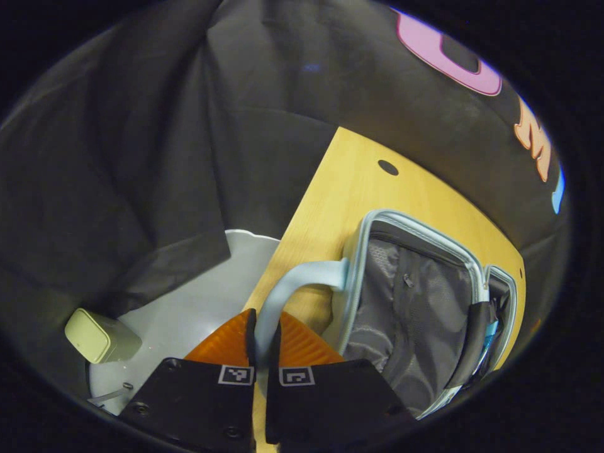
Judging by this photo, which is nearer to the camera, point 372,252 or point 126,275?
point 372,252

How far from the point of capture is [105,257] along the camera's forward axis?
335 millimetres

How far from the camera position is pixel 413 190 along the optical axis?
39.1 cm

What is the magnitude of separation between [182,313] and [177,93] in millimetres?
831

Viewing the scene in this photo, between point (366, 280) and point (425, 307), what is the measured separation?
9.4cm

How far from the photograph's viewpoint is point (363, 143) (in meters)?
0.459

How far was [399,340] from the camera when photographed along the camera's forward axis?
0.486 feet

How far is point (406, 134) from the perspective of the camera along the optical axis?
1.393ft

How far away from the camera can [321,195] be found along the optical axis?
0.293 meters

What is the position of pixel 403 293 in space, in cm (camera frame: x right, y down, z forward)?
(11.5, 8.1, 19.1)

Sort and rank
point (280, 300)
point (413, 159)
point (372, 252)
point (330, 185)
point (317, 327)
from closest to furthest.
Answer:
point (280, 300), point (317, 327), point (372, 252), point (330, 185), point (413, 159)

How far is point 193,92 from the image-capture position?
0.328 meters

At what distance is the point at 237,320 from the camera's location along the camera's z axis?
11.3 cm

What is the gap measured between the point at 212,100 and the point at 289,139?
25.5cm

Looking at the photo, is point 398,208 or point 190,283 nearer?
point 398,208

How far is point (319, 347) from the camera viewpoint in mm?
90

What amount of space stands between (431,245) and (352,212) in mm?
126

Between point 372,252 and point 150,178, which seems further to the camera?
point 150,178

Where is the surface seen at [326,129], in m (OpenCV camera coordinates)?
(0.075, -0.295, 0.485)

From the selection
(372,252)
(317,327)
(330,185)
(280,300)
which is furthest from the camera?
(330,185)

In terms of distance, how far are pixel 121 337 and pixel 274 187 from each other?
85.3 cm

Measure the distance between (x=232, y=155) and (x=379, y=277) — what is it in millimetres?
583

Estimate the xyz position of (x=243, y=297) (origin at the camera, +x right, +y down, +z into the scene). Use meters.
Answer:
(-0.229, 0.329, 0.739)
